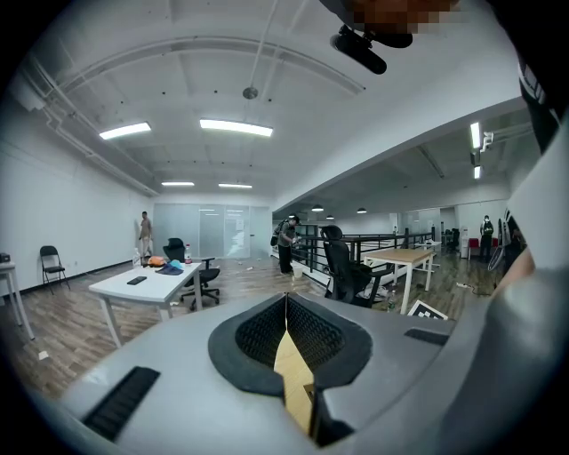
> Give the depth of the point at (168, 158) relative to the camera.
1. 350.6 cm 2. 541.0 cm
1
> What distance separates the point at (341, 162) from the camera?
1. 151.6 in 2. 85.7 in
2
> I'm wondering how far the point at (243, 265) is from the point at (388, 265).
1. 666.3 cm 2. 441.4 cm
2
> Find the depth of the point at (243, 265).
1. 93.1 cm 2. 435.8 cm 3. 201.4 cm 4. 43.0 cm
2
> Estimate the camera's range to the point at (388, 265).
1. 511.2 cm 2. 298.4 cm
2
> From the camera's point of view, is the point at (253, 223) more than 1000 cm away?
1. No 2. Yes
1
